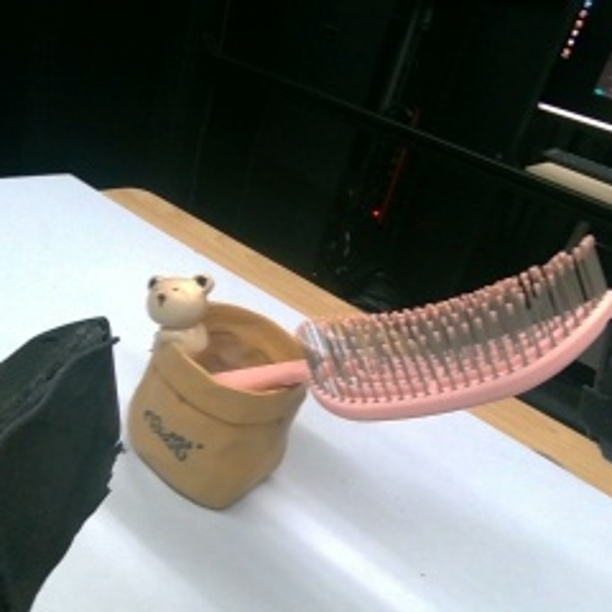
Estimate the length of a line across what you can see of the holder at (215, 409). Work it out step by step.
True size ≈ 10.0 cm
Edge pixels: (198, 504), (234, 308)
Size in the image = √((234 − 198)² + (504 − 308)²) = 199 px
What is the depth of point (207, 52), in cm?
133.0
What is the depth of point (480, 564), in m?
0.29
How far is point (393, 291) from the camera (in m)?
2.05
